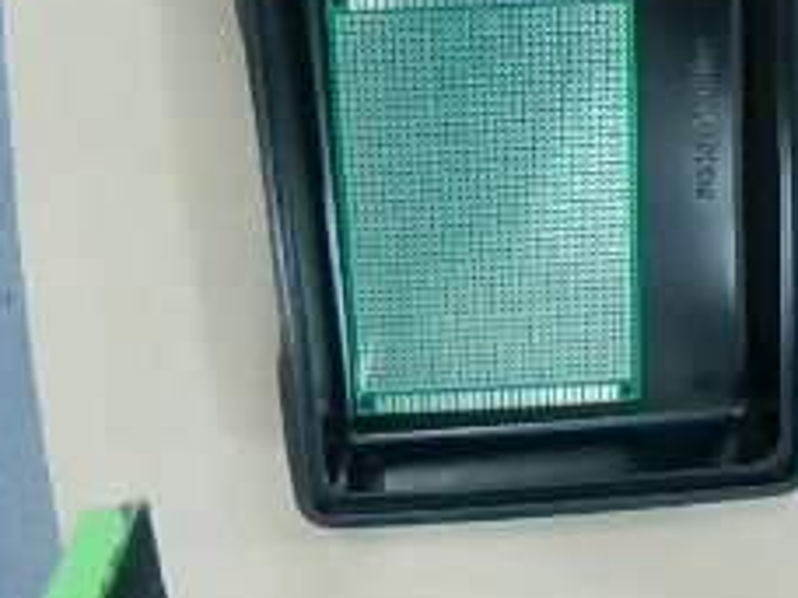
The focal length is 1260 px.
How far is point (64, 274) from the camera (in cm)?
33.5
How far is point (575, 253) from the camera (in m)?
0.337
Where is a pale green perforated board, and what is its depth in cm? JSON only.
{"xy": [484, 99], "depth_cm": 32.6}
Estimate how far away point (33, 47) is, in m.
0.320
